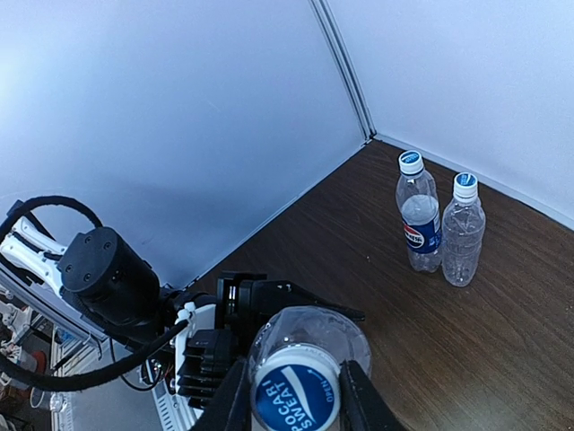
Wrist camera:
The plain bottle at x=463, y=219 reaches the cap at x=411, y=165 after moving, by the camera's directions, 7.1 cm left, 6.6 cm up and 0.7 cm forward.
If the robot picked up the blue label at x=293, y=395, it would carry it to the cap at x=411, y=165 by moving it to the right in the frame.
the depth move for the cap at x=411, y=165 to reach the blue label, relative to the camera, is closer
